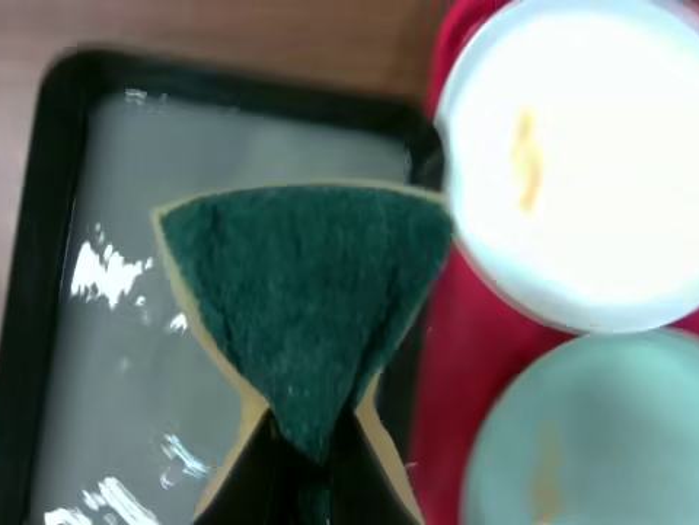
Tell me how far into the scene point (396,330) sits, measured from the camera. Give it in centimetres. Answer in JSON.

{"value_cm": 9.2}

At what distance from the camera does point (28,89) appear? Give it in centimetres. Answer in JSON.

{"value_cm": 23.2}

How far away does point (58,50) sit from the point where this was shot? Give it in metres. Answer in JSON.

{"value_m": 0.236}

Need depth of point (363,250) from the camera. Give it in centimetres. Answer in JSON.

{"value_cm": 9.2}

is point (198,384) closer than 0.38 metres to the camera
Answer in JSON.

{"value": true}

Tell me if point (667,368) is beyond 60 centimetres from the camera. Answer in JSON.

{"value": false}

